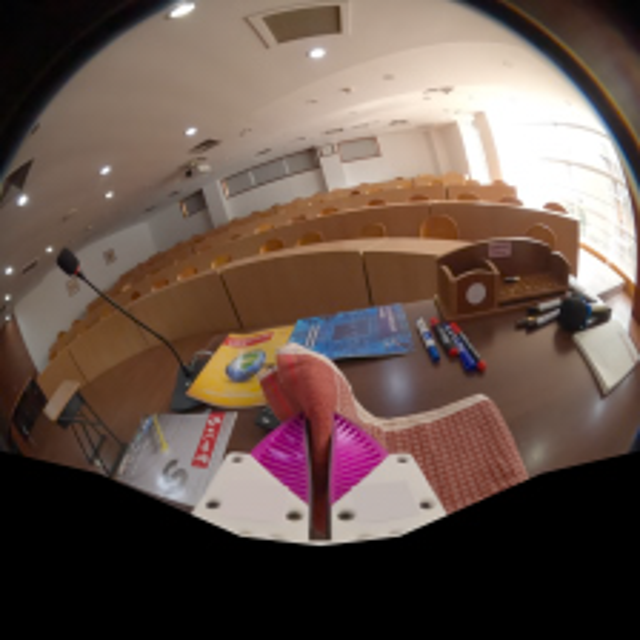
- camera-nearest of the spot at [410, 272] and the spot at [238, 264]: the spot at [410, 272]
- the spot at [207, 170]/the spot at [447, 152] closer to camera: the spot at [207, 170]
- depth offset the spot at [395, 130] relative to the spot at [201, 367]: 14 ft
- estimated 3D distance, the spot at [447, 152] to the spot at [201, 367]: 25 ft
- depth reading for the spot at [141, 158]: 6 ft
- line length the spot at [238, 264] to the spot at [207, 170]: 7 ft
